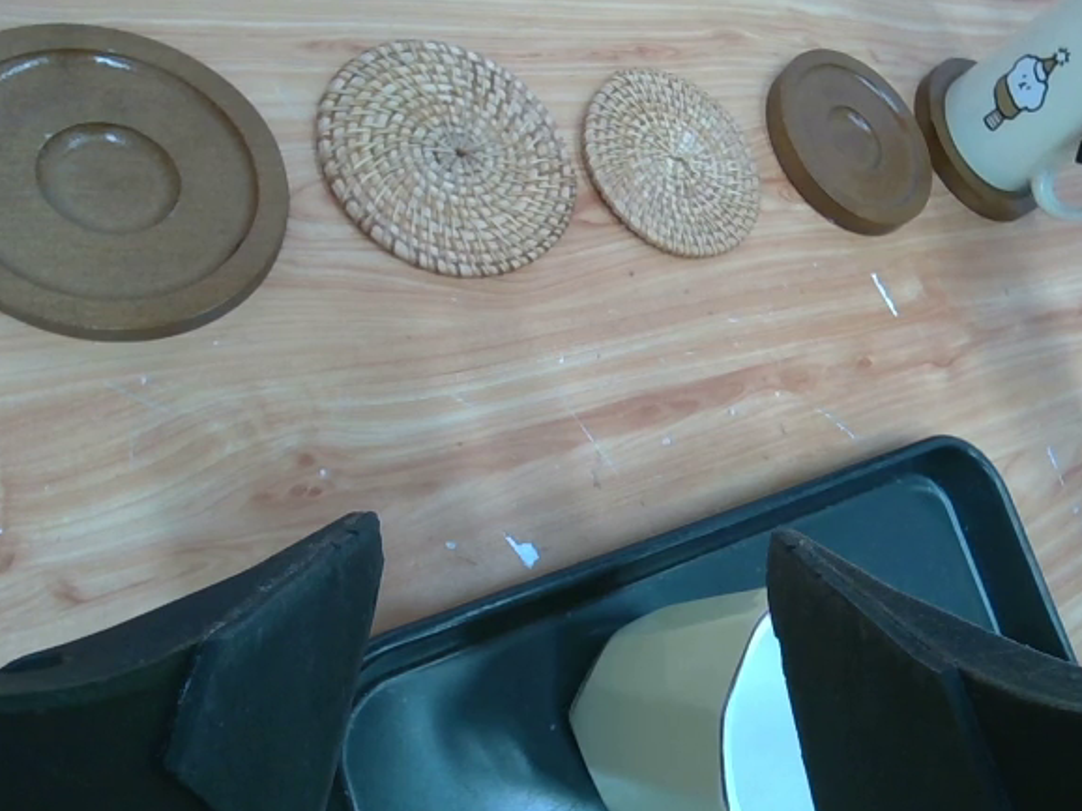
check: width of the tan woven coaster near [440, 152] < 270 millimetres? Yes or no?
yes

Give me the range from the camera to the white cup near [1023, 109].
40.5 centimetres

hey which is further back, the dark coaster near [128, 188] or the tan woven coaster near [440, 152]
the tan woven coaster

